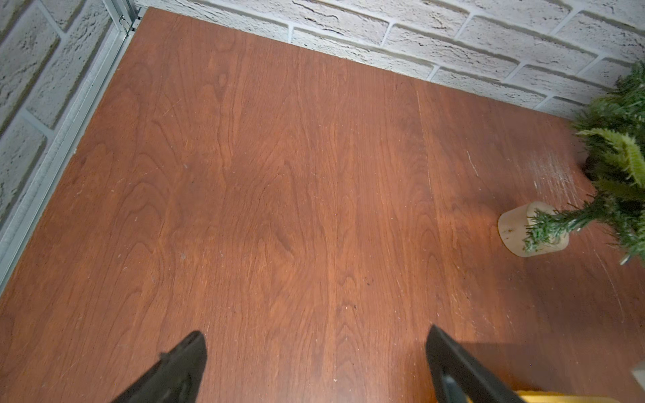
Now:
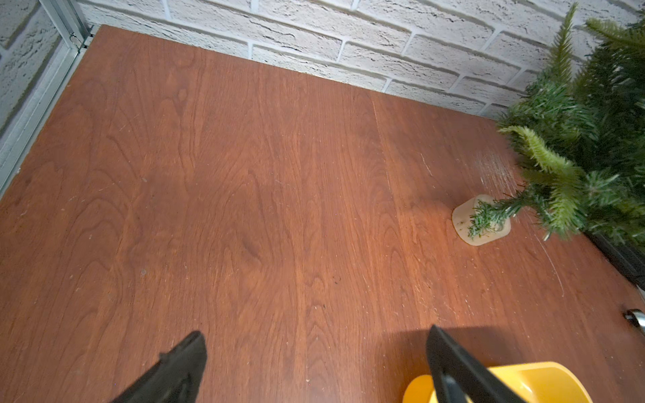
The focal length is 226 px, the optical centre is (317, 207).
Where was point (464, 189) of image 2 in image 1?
[514, 194]
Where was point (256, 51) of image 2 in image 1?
[296, 35]
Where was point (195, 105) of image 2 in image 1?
[234, 91]
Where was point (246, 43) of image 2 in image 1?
[286, 26]
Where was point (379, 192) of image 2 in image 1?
[419, 191]
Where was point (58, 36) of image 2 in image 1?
[109, 19]
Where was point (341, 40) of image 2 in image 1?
[388, 22]
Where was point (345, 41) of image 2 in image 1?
[392, 24]
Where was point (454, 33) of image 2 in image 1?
[520, 13]
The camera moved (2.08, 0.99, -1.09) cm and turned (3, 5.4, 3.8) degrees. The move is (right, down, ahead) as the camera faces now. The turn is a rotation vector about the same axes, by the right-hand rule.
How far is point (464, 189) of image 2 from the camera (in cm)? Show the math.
Same point in image 1: (514, 194)
Lens distortion: small
Corrected for the turn = (514, 194) rotated by (-3, -5.4, -3.8) degrees = (478, 195)
Disparity in x = 478 - 464 = 14 px
Pixels from centre = 478 - 317 = 161 px
Depth = (focal length * move right - pixels from centre * move ahead) / disparity = (226 * 2.08 - 161 * (-1.09)) / 14 = (470.08 - (-175.49)) / 14 = 645.57 / 14 = 46.1 cm
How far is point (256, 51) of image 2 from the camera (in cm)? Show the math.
Same point in image 1: (296, 35)
Lens distortion: small, but non-square pixels can throw off triangulation
Depth by eye: about 46.0 cm
